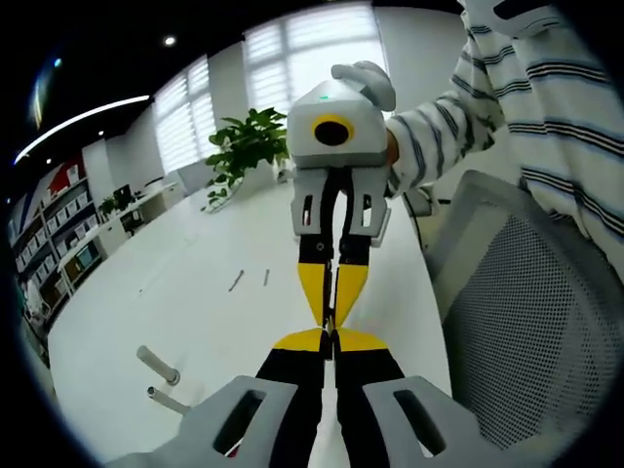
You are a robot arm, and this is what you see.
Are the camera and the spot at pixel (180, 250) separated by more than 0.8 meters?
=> No
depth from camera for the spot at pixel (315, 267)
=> 0.146 meters
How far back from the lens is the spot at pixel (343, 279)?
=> 0.141 meters
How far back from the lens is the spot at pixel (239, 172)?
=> 0.697 meters
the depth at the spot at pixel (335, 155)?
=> 0.146 meters
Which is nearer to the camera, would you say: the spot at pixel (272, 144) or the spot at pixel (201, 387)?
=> The spot at pixel (201, 387)
